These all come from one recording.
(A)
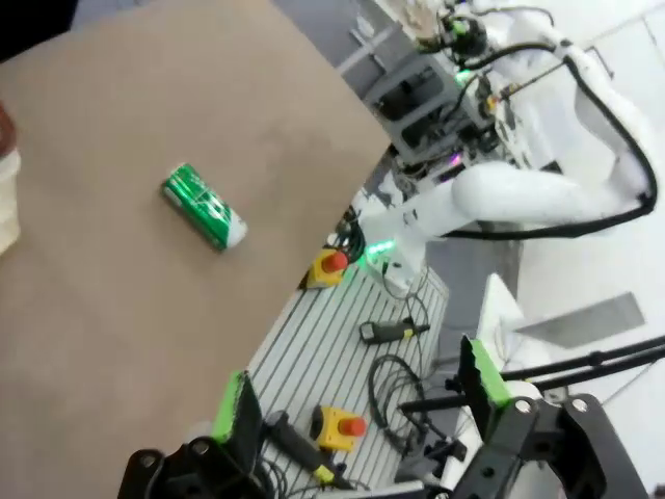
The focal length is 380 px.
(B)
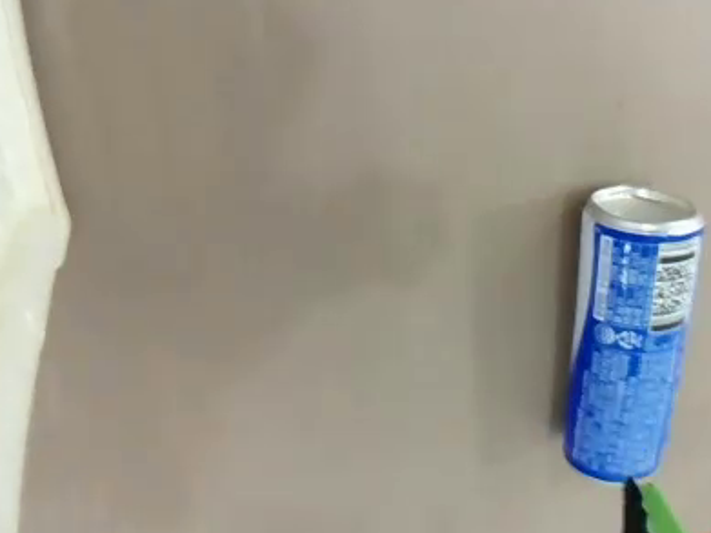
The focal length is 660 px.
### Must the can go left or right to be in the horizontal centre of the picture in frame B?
left

